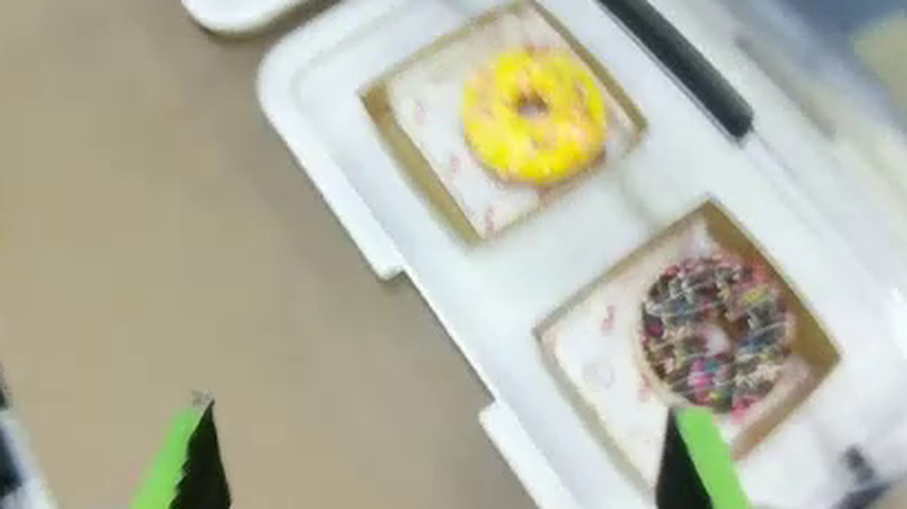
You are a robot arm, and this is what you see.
Q: After turning the image 90 degrees counterclockwise, is the yellow donut at x=534, y=105 above or below the sprinkled donut at x=715, y=315?
A: Below
Q: For a loop over y counting up from 0 in top-left-origin pixel coordinates, which is reached first, the sprinkled donut at x=715, y=315 or the yellow donut at x=534, y=105?
A: The yellow donut
Q: In the camera view, does sliding the yellow donut at x=534, y=105 toward the sprinkled donut at x=715, y=315 mean moving it left or right?
A: Right
Q: A caption banner slides in from one edge of the photo. From which edge, bottom or top, must it come to cover the yellow donut at x=534, y=105 before the sprinkled donut at x=715, y=315?
A: Top
